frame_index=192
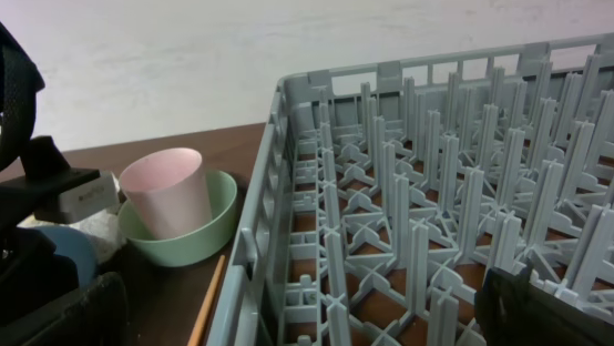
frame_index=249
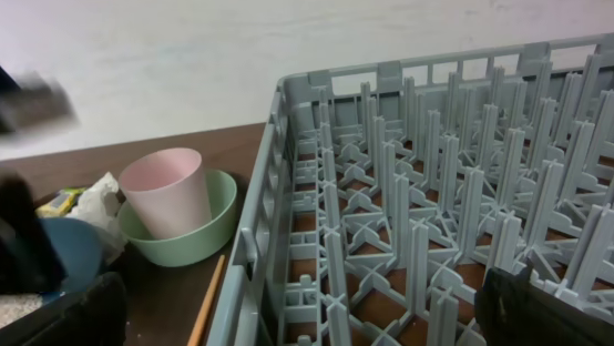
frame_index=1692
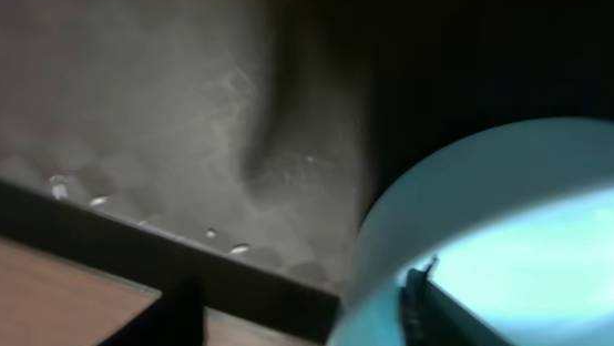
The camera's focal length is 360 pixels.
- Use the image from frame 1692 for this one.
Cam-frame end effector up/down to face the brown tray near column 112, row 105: Up
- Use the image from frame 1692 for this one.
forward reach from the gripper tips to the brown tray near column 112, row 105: 0.031m
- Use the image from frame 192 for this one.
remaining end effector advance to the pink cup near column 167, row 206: 0.194m
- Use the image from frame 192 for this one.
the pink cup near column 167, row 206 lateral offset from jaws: Left: 0.111m
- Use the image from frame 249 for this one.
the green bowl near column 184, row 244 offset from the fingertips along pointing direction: 0.186m
